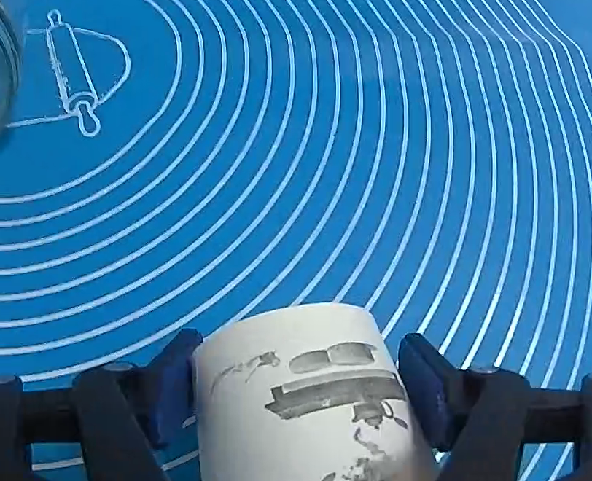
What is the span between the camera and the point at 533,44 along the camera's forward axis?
0.252 m

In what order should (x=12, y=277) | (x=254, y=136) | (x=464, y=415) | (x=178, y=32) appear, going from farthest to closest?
(x=178, y=32), (x=254, y=136), (x=12, y=277), (x=464, y=415)

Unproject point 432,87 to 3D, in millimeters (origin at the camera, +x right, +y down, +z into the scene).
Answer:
(60, -67, 229)

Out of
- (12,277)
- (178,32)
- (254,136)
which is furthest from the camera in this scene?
(178,32)

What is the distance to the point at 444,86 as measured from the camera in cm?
23.0

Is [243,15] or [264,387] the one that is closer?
[264,387]

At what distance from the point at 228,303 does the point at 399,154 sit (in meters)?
0.089

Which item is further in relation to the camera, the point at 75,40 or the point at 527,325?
the point at 75,40

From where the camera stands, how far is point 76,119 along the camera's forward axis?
20.3 centimetres

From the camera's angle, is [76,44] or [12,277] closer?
[12,277]

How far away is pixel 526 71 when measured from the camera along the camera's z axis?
9.51 inches

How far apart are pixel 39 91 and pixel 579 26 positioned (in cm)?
28.8

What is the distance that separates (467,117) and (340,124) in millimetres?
58

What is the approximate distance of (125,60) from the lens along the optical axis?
0.718 ft

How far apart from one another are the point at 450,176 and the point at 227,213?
0.088 metres

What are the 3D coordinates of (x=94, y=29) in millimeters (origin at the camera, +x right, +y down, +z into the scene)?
(-94, -97, 228)

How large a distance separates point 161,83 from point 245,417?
6.09 inches

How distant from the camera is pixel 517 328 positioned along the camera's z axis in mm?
180

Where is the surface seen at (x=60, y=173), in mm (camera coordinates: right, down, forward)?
(-89, -25, 191)

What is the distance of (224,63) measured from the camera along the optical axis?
0.223 metres

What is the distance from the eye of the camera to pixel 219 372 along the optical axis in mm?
119

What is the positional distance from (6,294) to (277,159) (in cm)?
11.1

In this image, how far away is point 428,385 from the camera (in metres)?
0.111
